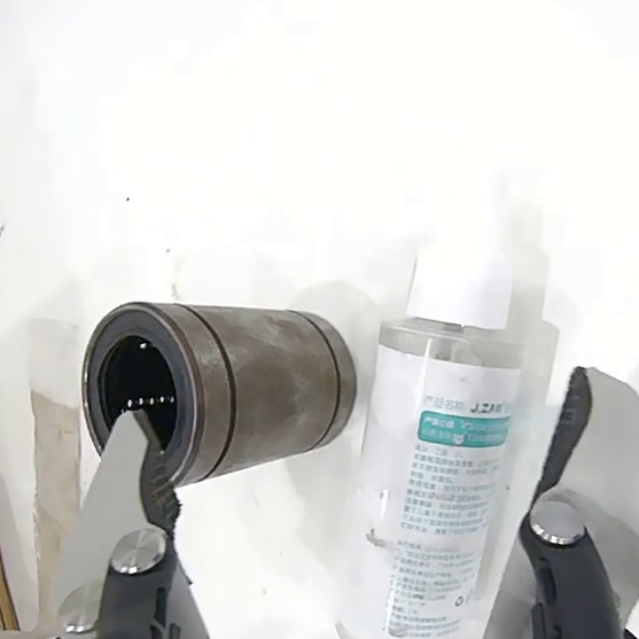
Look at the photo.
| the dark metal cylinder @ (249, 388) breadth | 5 cm. |
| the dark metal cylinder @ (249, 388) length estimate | 8 cm. |
